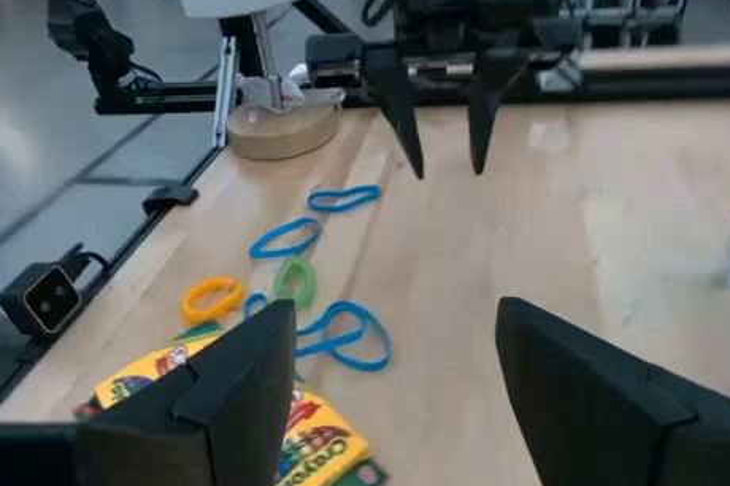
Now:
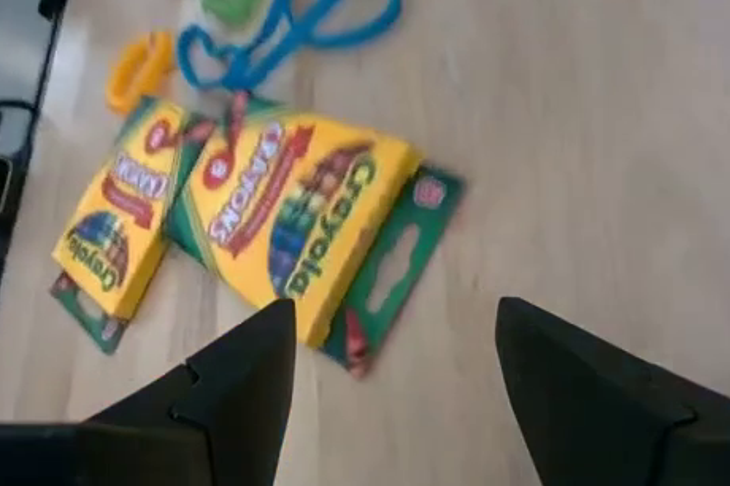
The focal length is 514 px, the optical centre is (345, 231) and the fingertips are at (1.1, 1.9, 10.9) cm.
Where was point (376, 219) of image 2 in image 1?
[335, 477]
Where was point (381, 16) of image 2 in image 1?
[375, 363]
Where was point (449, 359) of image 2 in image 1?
out of view
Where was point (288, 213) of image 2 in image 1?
[286, 448]
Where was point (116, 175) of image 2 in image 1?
[171, 359]
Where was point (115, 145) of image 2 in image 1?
[177, 339]
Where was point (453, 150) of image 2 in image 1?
[387, 456]
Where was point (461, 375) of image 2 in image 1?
out of view
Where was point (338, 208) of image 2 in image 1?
[317, 460]
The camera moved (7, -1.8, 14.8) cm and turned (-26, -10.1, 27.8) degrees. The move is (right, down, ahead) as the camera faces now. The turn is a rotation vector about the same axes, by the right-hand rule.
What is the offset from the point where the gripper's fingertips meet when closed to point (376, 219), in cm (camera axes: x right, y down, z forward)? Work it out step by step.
Match in image 1: (335, 477)
Lens distortion: small
Corrected for the turn = (335, 477) rotated by (26, 10.1, -27.8) degrees = (476, 195)
Shift in x = 476 - 376 = 100 px
Pixels from centre = 476 - 345 = 131 px
Depth = (focal length * move right - pixels from centre * move ahead) / shift = (514 * 7 - 131 * 14.8) / 100 = (3598 - 1938.8) / 100 = 1659.2 / 100 = 16.6 cm
Right of the camera = (x - centre x) * depth / focal length = (376 - 345) * 16.6 / 514 = 1.0 cm
Down from the camera = (y - centre y) * depth / focal length = (219 - 231) * 16.6 / 514 = -0.4 cm
From the fingertips = (right, down, depth) - fingertips = (1.0, -0.4, 16.6) - (1.1, 1.9, 10.9) = (-0.1, -2.3, 5.7) cm
Between the fingers? no
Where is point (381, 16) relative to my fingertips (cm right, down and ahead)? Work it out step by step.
Match in image 1: (375, 363)
Lens distortion: small
Corrected for the turn = (375, 363) rotated by (26, 10.1, -27.8) degrees = (469, 81)
Shift in x = 469 - 381 = 88 px
Pixels from centre = 469 - 345 = 124 px
Depth = (focal length * move right - pixels from centre * move ahead) / shift = (514 * 7 - 124 * 14.8) / 88 = (3598 - 1835.2) / 88 = 1762.8 / 88 = 20.0 cm
Right of the camera = (x - centre x) * depth / focal length = (381 - 345) * 20.0 / 514 = 1.4 cm
Down from the camera = (y - centre y) * depth / focal length = (16 - 231) * 20.0 / 514 = -8.4 cm
From the fingertips = (right, down, depth) - fingertips = (1.4, -8.4, 20.0) - (1.1, 1.9, 10.9) = (0.3, -10.3, 9.1) cm
Between the fingers? no
